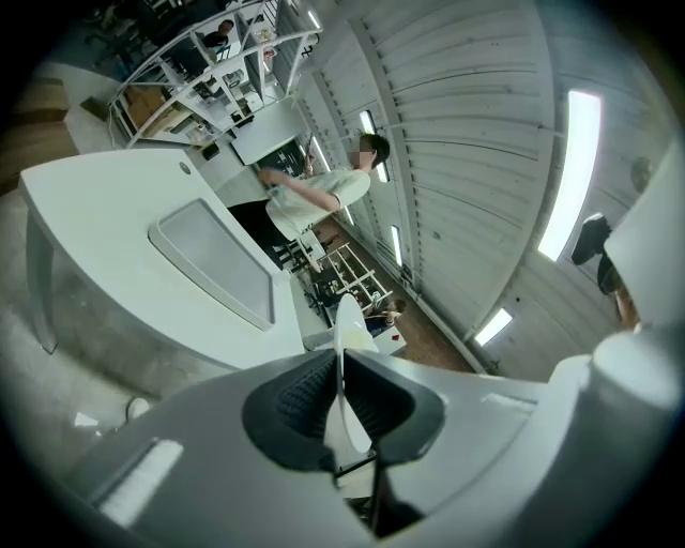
Weighing the spot at (461,178) against the spot at (447,314) for camera distance, the nearer is the spot at (461,178).
Checking the spot at (210,261) against the spot at (457,367), the farther from the camera turns out to be the spot at (457,367).
The camera is separated from the spot at (455,345) by 2.87 meters.
Measured from the camera, the spot at (369,124) is 1.66 meters away.
The spot at (198,328) sits 0.20 meters from the camera.
Between the spot at (457,367) and the spot at (369,124), the distance is 4.53 meters.
